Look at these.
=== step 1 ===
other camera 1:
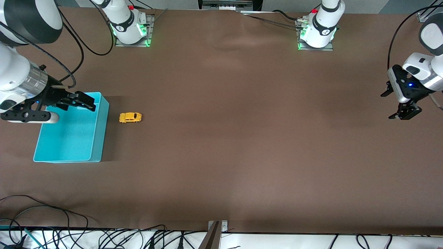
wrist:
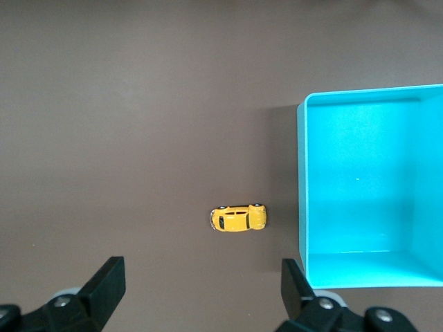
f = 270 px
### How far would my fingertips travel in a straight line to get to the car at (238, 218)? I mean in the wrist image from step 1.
About 0.343 m.

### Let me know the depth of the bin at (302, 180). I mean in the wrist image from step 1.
About 0.451 m.

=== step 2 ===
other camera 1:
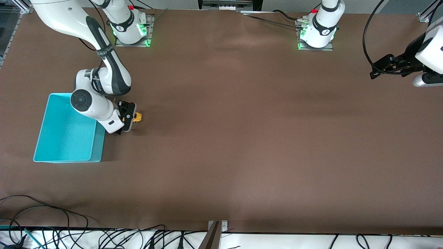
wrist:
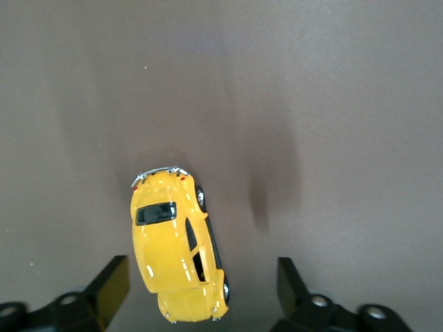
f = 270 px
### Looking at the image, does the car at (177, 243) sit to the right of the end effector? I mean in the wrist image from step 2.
Nope.

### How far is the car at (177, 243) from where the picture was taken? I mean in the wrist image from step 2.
About 0.150 m.

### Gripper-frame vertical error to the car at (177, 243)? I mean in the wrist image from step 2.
0.018 m up.

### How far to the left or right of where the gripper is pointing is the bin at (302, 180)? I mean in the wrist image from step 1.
0.148 m right.

